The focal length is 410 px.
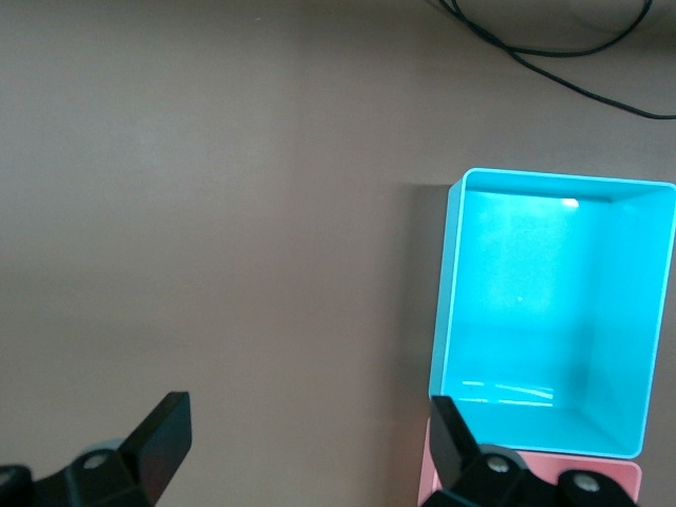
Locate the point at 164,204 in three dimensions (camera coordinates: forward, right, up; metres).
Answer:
(0.556, -0.241, 0.069)

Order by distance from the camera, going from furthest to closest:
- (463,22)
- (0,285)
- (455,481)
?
1. (0,285)
2. (463,22)
3. (455,481)

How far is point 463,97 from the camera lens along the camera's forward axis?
537 millimetres

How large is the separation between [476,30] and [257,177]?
1.136ft

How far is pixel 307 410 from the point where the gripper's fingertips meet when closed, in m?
0.445

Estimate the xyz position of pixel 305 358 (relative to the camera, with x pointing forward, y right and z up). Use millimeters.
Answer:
(571, -49, -145)

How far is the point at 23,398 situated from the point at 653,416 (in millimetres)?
896

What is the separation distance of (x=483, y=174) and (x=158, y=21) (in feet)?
1.518

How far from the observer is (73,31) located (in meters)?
0.537

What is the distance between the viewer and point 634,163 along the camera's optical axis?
541mm

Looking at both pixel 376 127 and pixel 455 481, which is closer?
pixel 455 481

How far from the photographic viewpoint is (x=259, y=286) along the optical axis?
0.563 m

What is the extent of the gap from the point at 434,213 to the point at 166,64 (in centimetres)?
41.0

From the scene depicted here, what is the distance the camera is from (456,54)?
532 mm

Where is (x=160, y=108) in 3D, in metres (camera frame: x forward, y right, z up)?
(0.545, -0.242, 0.197)

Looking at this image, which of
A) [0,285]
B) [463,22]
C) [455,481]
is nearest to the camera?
[455,481]

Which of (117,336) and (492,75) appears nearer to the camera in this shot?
(492,75)

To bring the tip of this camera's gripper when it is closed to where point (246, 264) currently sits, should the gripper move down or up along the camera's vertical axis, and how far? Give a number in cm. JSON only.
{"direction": "up", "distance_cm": 4.7}

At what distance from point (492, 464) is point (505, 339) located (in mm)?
502

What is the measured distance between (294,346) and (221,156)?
27.8cm

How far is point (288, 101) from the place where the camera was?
54.1 centimetres

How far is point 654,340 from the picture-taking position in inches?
18.13

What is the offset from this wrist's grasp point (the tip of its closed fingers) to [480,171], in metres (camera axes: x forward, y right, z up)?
(0.284, 0.164, 0.152)

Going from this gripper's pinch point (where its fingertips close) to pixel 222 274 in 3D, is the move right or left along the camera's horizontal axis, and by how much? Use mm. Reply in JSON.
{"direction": "left", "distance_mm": 152}

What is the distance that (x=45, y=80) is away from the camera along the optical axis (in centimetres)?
54.3

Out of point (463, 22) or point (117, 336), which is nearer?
point (463, 22)

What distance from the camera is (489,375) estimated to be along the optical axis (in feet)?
1.867
